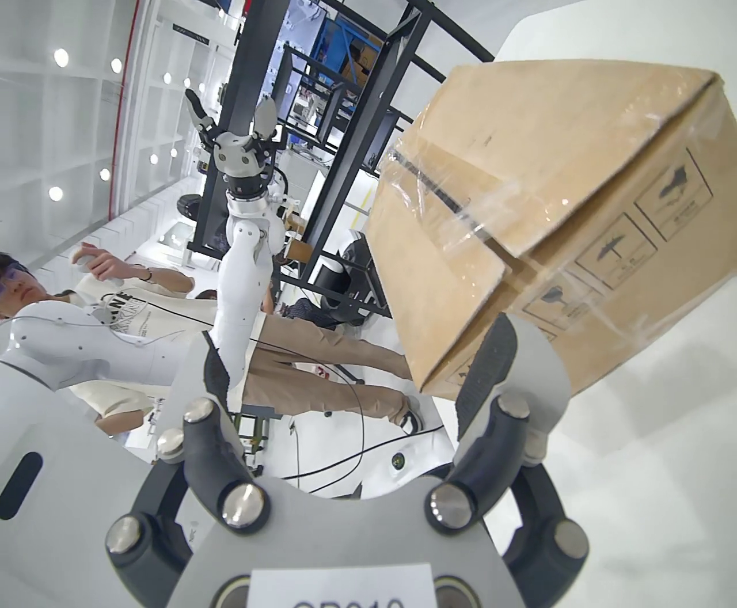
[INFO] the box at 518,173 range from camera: 7.1 in
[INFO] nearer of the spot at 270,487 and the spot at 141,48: The spot at 270,487
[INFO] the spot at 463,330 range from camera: 7.2 in
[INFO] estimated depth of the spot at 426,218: 10.5 in
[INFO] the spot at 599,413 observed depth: 9.4 in
